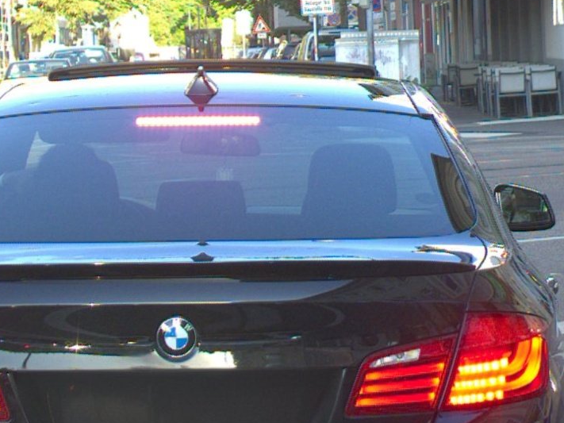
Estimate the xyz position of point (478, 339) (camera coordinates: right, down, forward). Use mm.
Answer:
(409, 263, 5653)

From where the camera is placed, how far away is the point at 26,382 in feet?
17.9

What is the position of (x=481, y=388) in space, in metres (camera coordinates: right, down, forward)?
(0.42, 0.37, 5.68)

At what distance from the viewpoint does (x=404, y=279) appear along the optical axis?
569 cm

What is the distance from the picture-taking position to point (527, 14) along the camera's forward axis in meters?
60.2

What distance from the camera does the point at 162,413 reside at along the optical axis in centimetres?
572

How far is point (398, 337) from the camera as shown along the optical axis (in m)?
5.66

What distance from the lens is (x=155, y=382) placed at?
18.1 feet

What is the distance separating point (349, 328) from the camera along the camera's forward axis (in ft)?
18.1

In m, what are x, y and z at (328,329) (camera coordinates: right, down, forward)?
(0.09, 0.24, 5.61)

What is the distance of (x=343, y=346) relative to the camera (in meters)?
5.71

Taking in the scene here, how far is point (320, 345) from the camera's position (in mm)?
5653
